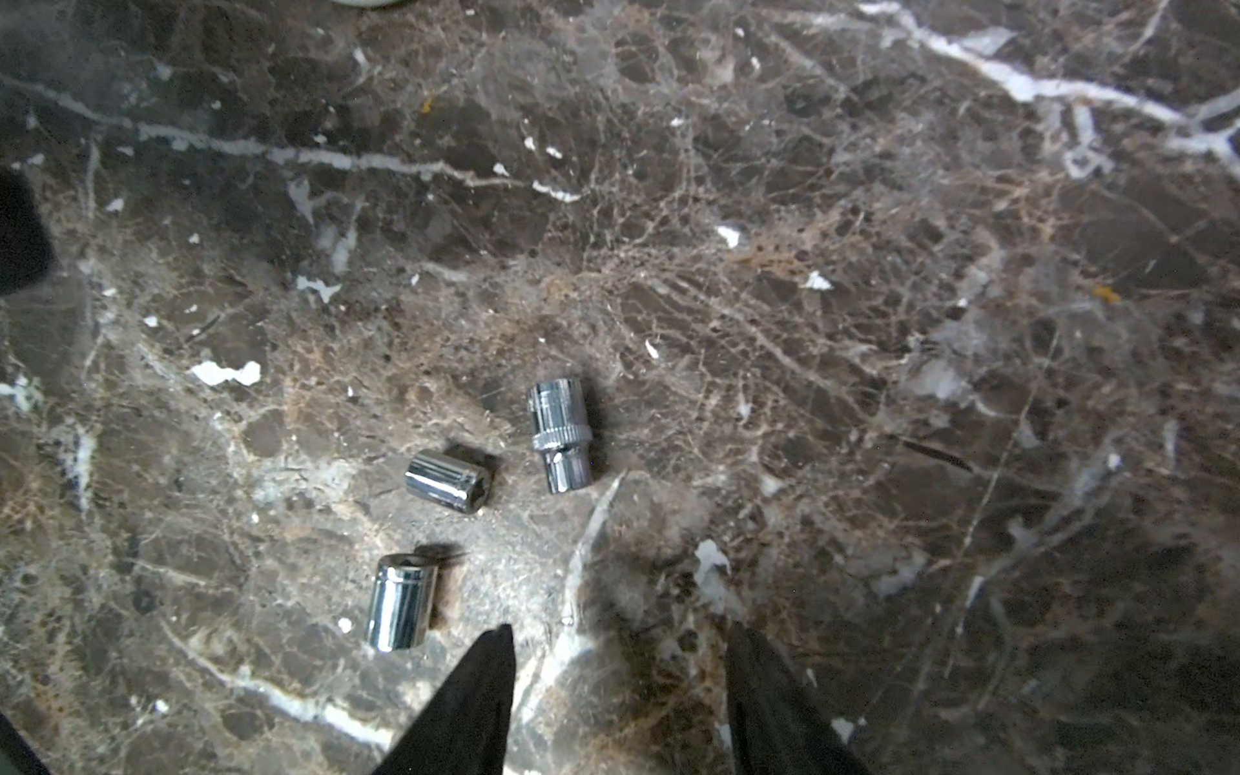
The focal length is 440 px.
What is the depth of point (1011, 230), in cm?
12.0
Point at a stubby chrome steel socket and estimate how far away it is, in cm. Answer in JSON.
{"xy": [557, 405], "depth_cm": 11.9}
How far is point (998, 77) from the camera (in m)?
0.126
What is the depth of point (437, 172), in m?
0.153
